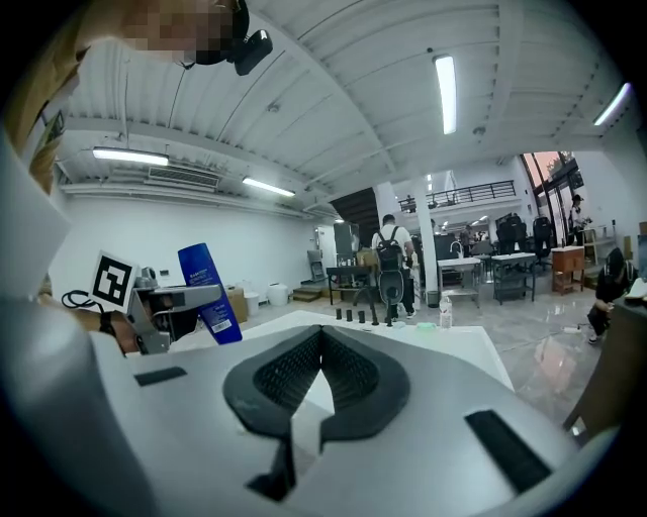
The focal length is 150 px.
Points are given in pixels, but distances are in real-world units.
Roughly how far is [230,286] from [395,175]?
4.13 meters

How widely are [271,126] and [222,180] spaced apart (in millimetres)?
1712

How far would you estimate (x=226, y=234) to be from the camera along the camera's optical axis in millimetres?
3188

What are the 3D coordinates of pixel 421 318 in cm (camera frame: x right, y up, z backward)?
(148.9, -98.9, -198.6)

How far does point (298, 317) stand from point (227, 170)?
2.79 meters

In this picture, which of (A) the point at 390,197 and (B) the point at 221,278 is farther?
(A) the point at 390,197

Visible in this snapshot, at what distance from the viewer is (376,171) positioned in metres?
2.92

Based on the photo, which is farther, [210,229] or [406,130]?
[210,229]

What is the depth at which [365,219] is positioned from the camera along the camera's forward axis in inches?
170.24

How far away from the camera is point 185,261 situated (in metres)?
0.19

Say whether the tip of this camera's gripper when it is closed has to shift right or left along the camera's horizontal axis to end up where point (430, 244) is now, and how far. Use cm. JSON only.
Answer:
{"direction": "right", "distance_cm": 191.4}

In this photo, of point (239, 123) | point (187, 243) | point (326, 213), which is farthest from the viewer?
point (326, 213)

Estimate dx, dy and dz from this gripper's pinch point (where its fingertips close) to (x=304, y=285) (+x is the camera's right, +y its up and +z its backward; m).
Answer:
(-0.572, -0.961, -4.686)

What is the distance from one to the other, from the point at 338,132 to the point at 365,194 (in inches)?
81.67

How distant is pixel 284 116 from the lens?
148.3 centimetres

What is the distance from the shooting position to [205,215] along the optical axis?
9.295 feet

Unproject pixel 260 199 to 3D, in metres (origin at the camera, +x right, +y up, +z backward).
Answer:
(-1.649, 1.430, -3.741)

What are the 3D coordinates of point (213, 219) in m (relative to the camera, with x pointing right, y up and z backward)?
(-2.451, 0.764, -2.971)

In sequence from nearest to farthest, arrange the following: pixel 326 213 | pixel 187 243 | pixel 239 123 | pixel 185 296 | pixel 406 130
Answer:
pixel 185 296 → pixel 239 123 → pixel 406 130 → pixel 187 243 → pixel 326 213

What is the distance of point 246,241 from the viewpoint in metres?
3.54

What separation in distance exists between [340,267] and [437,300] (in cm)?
196.1

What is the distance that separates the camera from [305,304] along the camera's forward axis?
3.46m

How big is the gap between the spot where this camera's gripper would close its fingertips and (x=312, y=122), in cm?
234.8

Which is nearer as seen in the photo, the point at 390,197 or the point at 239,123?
the point at 239,123

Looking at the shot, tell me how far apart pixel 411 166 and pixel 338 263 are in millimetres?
2663

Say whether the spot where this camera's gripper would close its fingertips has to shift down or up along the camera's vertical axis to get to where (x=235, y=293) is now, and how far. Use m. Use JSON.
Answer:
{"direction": "down", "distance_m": 0.668}

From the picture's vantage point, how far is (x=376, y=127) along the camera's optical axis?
1.75m
